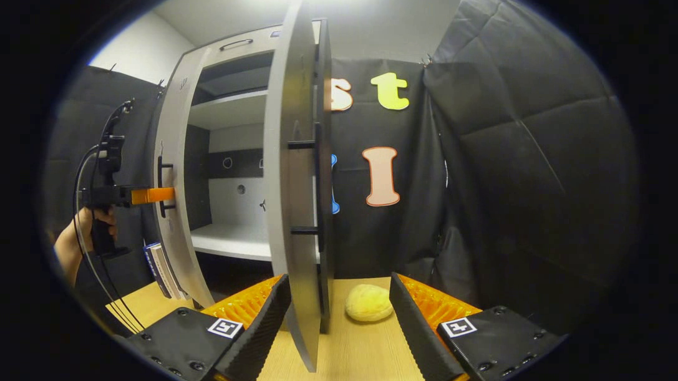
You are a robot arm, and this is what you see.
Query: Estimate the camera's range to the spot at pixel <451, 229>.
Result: Somewhere near 85.4 cm.
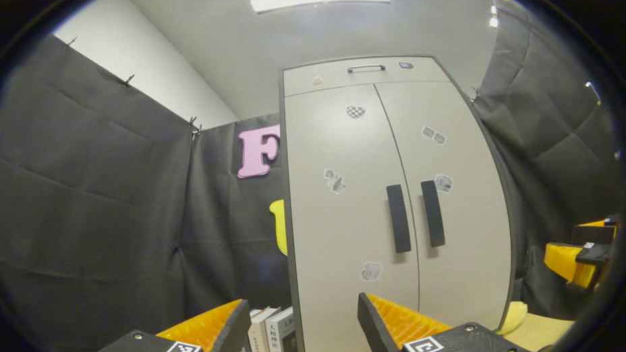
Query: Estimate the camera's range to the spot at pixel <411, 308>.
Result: Somewhere near 36.2 cm.
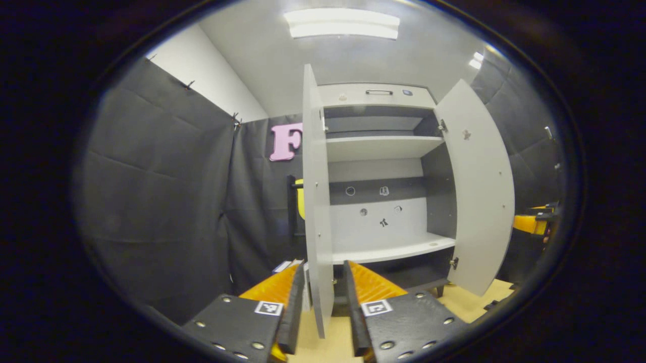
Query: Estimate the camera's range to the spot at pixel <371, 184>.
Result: Somewhere near 60.8 cm.
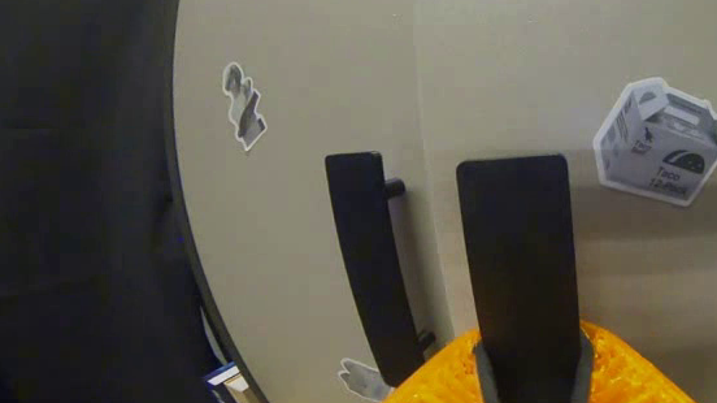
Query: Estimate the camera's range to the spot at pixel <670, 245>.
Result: Somewhere near 11.9 cm.
